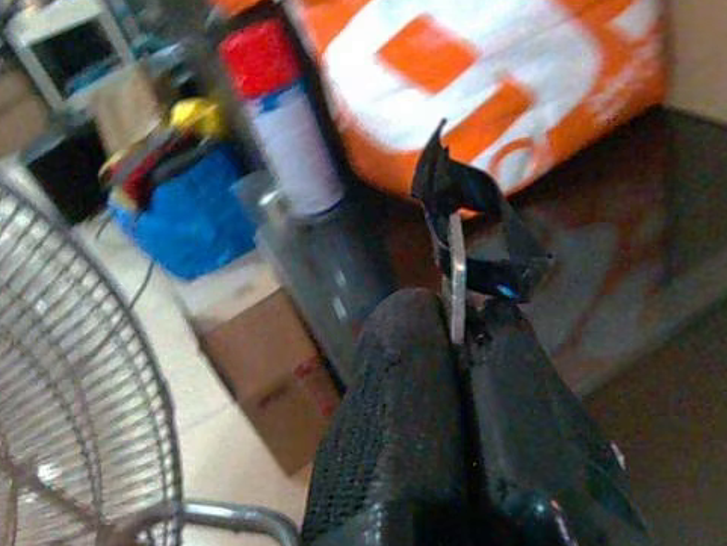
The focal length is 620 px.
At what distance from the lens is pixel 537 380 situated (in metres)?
0.067

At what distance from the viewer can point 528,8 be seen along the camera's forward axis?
0.456 m

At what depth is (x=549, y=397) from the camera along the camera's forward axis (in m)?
0.065

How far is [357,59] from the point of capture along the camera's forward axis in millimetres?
472

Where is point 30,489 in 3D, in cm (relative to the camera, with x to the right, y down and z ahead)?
(-19.4, 12.7, 36.9)

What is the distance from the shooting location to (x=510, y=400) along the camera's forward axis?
6.4cm

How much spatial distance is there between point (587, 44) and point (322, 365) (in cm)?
65.1

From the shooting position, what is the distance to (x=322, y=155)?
0.597 m

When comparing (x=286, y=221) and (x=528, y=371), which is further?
(x=286, y=221)

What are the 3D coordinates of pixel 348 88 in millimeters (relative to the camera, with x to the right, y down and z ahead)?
(-12, -147, 494)

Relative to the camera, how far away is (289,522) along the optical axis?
52.0 cm

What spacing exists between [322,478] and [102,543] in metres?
0.396

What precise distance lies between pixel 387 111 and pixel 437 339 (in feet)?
1.419

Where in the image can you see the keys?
[458,233]

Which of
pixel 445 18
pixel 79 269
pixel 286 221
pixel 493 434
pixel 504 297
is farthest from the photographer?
pixel 286 221

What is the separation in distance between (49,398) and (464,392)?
352 millimetres

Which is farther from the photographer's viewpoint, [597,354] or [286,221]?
[286,221]

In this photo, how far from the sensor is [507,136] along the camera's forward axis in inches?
19.45
